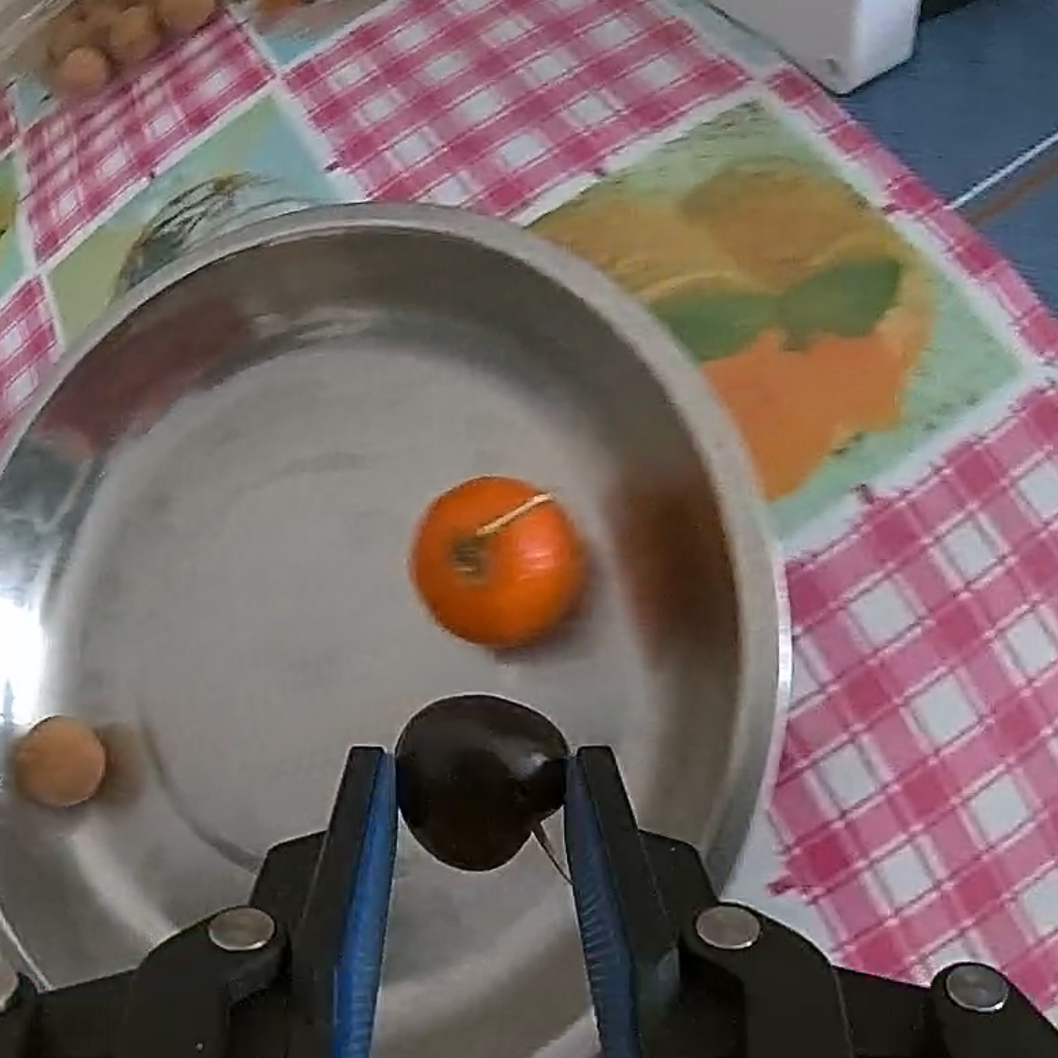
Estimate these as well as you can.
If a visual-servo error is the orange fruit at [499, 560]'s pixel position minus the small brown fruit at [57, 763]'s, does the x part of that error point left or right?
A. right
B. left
A.
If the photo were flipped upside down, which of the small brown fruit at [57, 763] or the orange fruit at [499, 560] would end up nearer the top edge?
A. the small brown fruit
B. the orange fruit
A.
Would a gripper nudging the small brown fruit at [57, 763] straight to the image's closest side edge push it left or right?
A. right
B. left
B.
